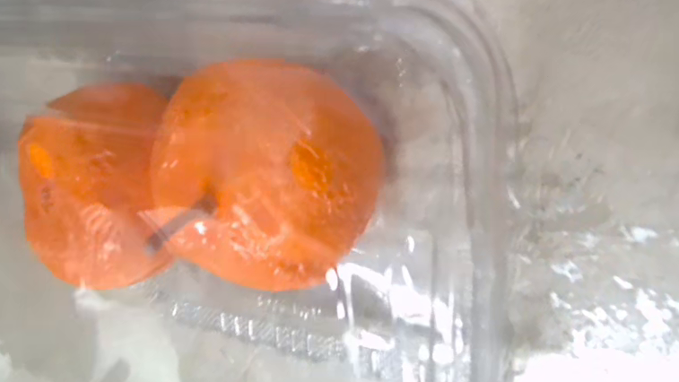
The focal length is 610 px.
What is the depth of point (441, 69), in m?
0.159
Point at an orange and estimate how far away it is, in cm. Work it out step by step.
Pixel: (265, 143)
Endpoints: (155, 143), (376, 204)
Size in pixels = √((376 - 155)² + (204 - 143)²) = 229 px
Physical size ≈ 5.9 cm
Depth = focal length · physical size / size in pixels = 610 · 5.9 / 229 = 15.7 cm
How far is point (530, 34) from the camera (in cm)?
14.7
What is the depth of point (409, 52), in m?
0.161
